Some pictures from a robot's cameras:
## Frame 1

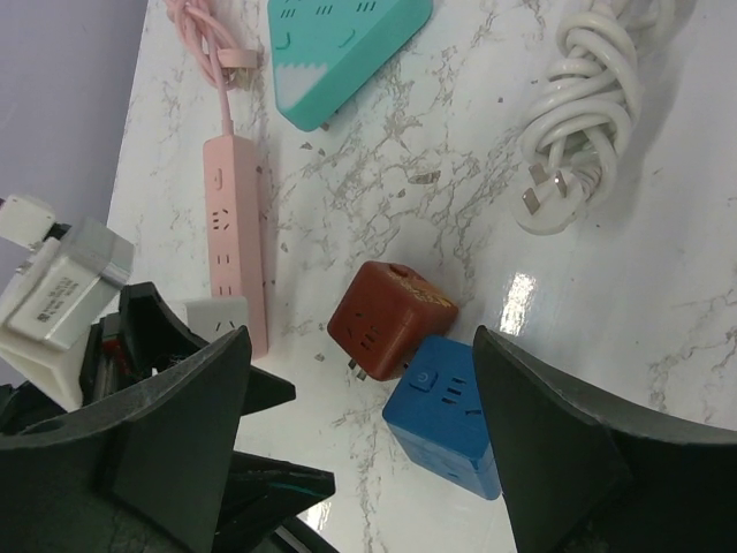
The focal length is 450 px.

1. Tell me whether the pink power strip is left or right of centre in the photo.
left
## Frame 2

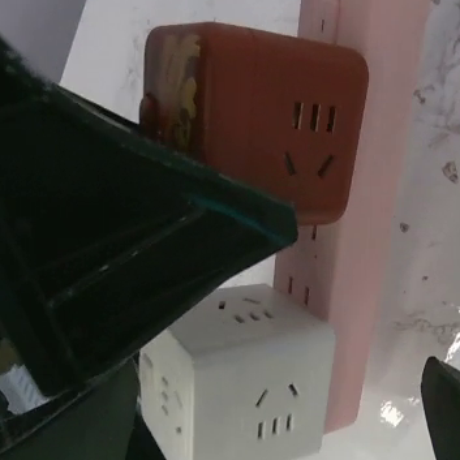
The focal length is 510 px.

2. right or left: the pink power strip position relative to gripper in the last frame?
right
